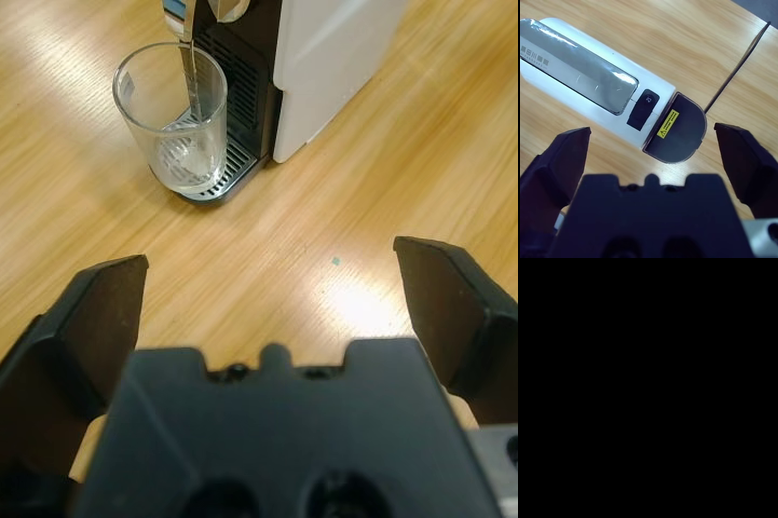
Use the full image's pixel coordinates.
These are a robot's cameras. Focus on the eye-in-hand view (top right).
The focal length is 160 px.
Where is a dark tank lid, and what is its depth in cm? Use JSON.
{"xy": [679, 129], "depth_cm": 24.0}
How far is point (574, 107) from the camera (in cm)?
21.5
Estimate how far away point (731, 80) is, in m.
0.402
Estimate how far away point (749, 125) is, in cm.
40.3
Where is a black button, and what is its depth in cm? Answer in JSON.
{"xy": [642, 107], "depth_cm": 18.7}
